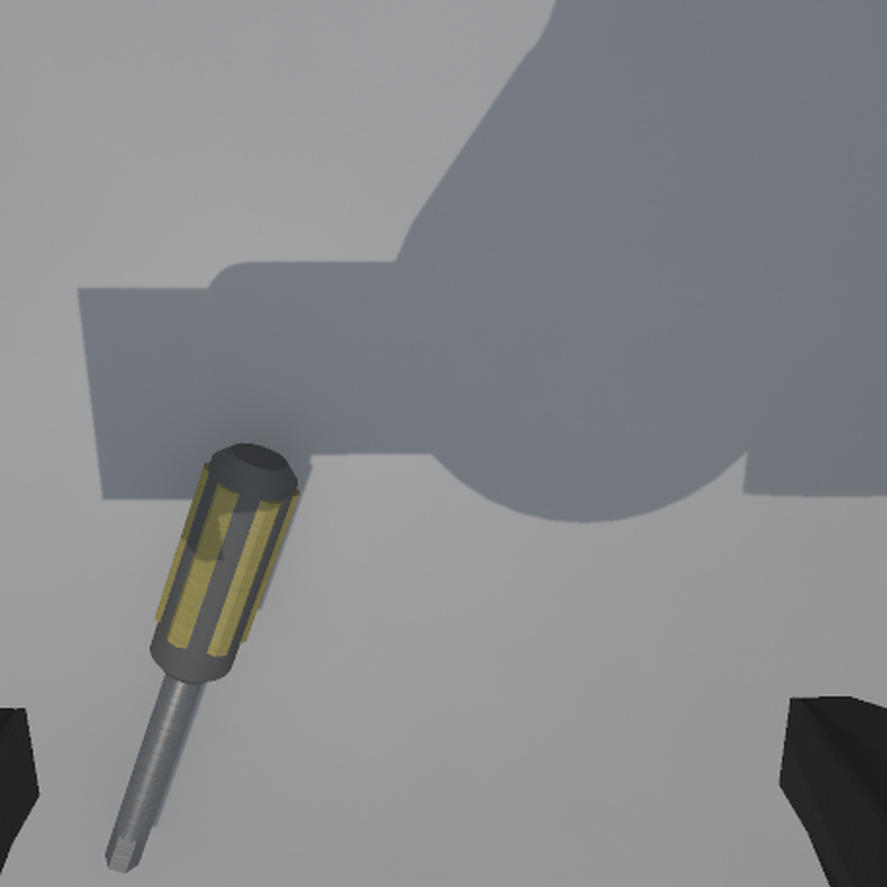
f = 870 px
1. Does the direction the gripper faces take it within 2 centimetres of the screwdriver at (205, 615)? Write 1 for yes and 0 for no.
0
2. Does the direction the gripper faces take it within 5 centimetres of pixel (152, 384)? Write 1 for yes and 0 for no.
0
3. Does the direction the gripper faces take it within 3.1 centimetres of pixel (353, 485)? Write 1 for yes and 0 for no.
1
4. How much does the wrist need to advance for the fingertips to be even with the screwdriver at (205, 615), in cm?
roughly 4.8 centimetres
